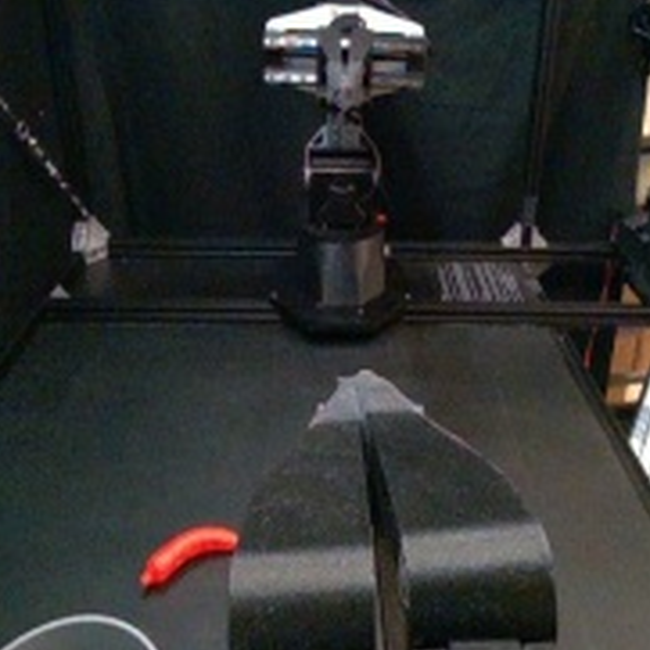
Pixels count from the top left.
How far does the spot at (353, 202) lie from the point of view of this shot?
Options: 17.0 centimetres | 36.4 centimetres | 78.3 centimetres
78.3 centimetres
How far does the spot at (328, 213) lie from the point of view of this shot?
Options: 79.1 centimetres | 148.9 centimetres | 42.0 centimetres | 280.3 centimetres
79.1 centimetres
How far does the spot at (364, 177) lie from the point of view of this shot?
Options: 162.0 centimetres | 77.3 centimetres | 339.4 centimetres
77.3 centimetres
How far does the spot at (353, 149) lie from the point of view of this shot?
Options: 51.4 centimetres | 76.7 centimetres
76.7 centimetres
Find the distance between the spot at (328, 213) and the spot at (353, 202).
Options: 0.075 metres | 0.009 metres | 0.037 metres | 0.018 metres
0.037 metres
